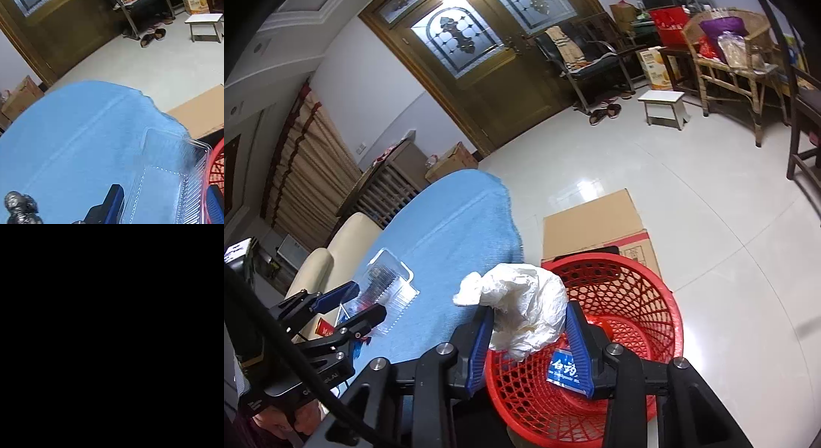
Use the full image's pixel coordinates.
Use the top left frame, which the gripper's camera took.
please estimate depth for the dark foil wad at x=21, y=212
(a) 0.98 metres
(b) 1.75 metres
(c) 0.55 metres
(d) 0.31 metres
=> (d)
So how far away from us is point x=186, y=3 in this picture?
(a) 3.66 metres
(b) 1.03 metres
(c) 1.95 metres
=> (c)
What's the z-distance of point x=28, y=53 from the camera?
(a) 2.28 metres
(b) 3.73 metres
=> (a)
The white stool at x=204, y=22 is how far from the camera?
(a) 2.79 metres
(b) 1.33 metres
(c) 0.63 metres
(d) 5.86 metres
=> (b)
